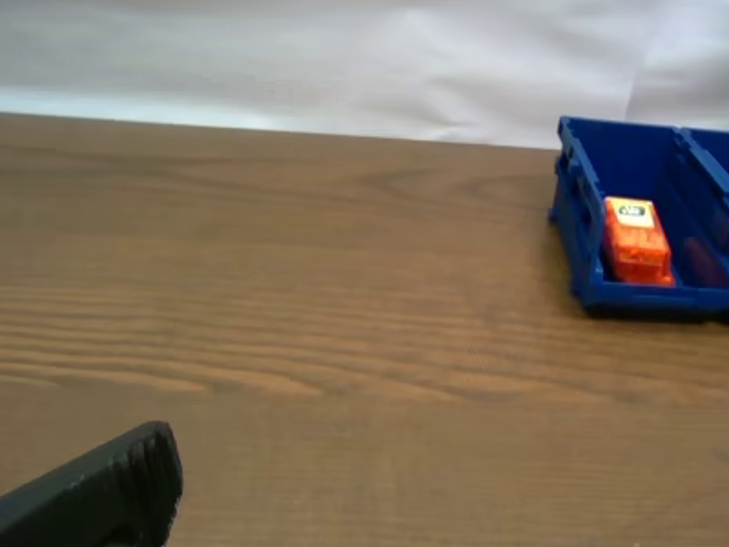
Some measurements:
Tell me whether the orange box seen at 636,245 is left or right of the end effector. Right.
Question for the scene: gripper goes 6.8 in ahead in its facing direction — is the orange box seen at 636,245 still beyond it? Yes.
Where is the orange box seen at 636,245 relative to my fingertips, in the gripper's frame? Right by 4.1 in, down by 4.0 in, forward by 11.3 in.
